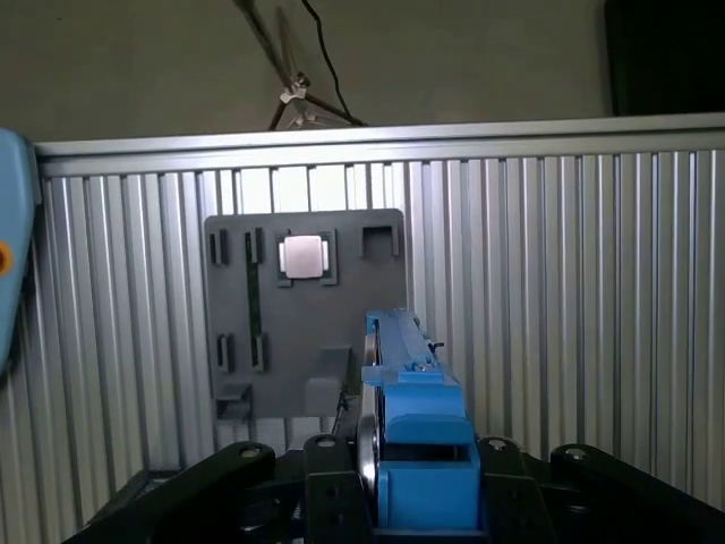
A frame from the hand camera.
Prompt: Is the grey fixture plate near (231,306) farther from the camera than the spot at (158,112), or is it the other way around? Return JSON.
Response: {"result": "spot at (158,112)"}

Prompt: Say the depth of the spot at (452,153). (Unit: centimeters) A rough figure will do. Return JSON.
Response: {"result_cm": 46}

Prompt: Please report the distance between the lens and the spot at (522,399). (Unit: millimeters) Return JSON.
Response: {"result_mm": 477}

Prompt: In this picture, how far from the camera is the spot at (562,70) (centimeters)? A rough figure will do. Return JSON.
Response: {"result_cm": 122}

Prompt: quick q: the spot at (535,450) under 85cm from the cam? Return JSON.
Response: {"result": true}

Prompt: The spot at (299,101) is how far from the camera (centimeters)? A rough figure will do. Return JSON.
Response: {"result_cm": 93}

